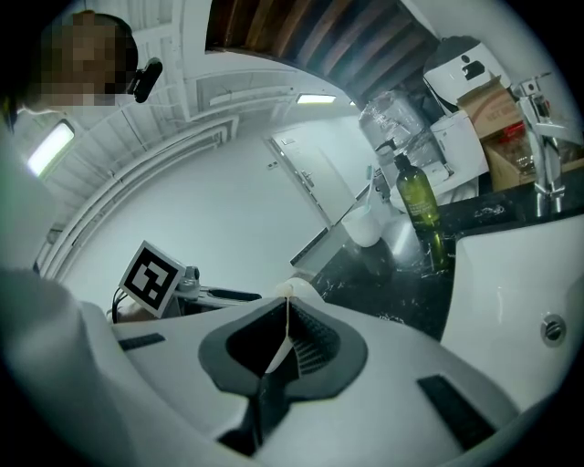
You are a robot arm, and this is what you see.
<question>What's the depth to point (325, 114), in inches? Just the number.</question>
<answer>119.3</answer>
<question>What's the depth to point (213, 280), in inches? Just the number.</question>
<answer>62.8</answer>
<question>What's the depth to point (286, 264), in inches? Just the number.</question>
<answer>79.4</answer>
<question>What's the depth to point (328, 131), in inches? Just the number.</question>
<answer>113.6</answer>
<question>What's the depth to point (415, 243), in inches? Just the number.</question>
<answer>8.1</answer>
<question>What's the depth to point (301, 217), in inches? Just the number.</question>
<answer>88.4</answer>
